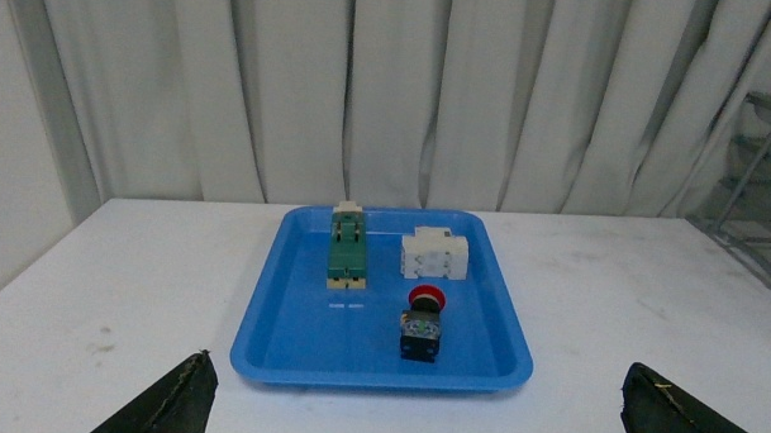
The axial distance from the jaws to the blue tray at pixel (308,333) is 12.6 in.
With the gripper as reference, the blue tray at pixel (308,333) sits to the left.
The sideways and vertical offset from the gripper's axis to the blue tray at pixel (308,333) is 2.6 in to the left and 10.0 in down.
